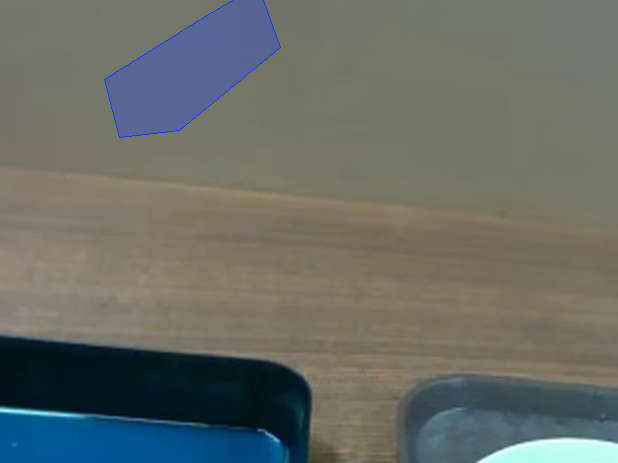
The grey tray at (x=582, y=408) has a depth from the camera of 37.5 centimeters.
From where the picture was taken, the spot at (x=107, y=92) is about 57.5 centimeters away.
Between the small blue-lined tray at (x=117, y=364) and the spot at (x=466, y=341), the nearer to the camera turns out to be the small blue-lined tray at (x=117, y=364).
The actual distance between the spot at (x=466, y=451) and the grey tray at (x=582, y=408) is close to 8.0 centimeters.
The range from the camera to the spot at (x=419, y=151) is 59.5 centimeters.
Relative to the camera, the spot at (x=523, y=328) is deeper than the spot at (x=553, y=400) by 8.5 centimeters.
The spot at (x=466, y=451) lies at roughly 34.8 centimeters from the camera.
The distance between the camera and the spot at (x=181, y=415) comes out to 34.4 centimeters.
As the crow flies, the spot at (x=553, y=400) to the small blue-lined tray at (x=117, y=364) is 23.5 centimeters.
